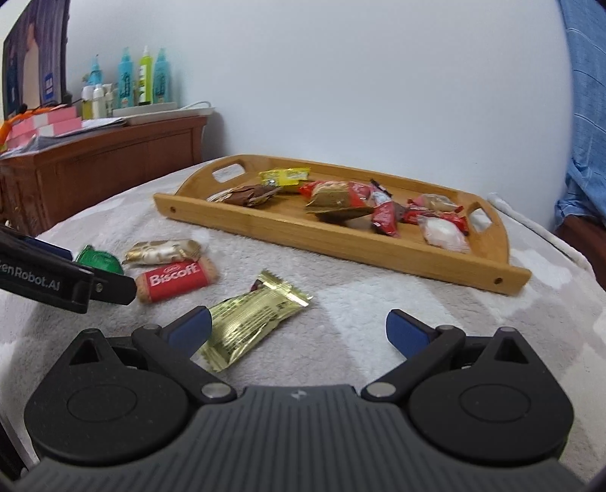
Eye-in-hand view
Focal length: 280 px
[request] Give me the depth of the gold bar near x=254, y=318. In cm, please. Digits only.
[reply] 16.4
[request] Would you say pixel x=306, y=72 or pixel x=530, y=314 is farther from the camera?
[reply] pixel x=306, y=72
[request] How far off is pixel x=341, y=41 from whoever took this picture (cm)? Digits only.
[reply] 54.2
[request] What's the z-distance of pixel x=426, y=168 from the camera (cm)? Digits only.
[reply] 60.6
[request] How far back is pixel x=166, y=115 relative to pixel x=256, y=196, as seen by the camera (cm)? Digits only.
[reply] 24.7
[request] How far is pixel x=306, y=72 from pixel x=166, y=115 (cm)? Digits only.
[reply] 34.7
